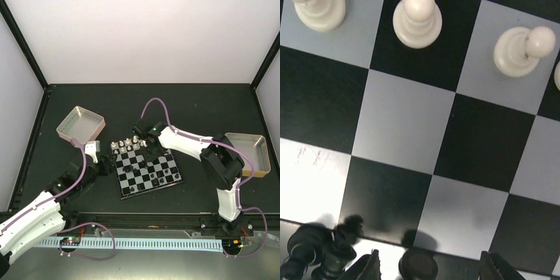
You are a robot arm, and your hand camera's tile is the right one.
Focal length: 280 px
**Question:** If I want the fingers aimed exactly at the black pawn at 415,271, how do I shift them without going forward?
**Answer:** 6 millimetres to the left, then 9 millimetres down

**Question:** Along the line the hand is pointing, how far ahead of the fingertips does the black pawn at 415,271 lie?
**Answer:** 7 millimetres

